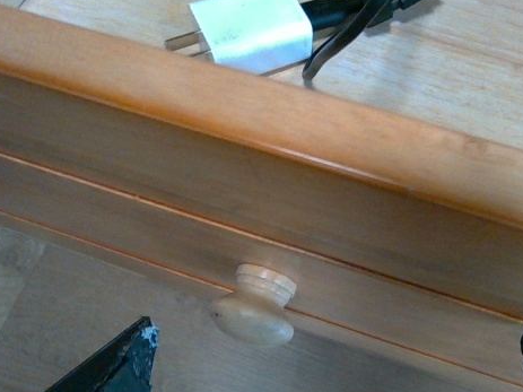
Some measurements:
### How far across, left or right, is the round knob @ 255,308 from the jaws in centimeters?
1.7 to the left

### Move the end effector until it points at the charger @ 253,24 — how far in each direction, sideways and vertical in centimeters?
2.3 to the left and 5.2 up

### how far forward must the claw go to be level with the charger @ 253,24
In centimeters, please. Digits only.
10.0

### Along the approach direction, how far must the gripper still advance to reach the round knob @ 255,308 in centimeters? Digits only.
1.1

